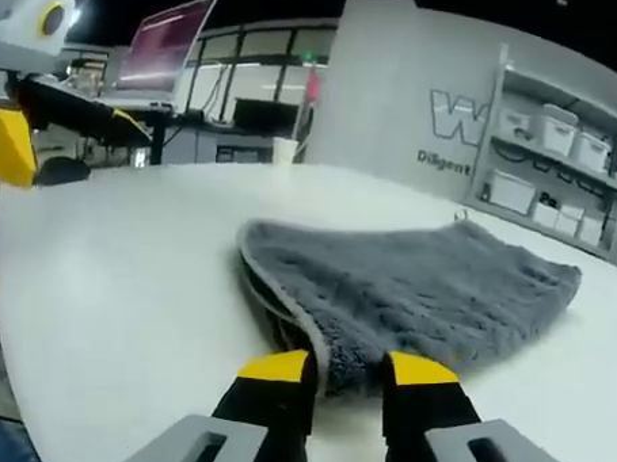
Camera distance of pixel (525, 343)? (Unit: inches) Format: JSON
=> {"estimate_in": 7.2}
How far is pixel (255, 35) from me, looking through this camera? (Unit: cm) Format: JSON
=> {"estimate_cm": 355.7}
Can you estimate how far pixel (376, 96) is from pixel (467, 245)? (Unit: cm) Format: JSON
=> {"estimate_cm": 259.0}
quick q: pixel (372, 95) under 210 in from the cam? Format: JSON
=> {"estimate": true}
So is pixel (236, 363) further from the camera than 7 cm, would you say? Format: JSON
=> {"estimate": true}
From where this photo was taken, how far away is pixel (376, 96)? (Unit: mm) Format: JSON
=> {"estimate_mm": 2506}
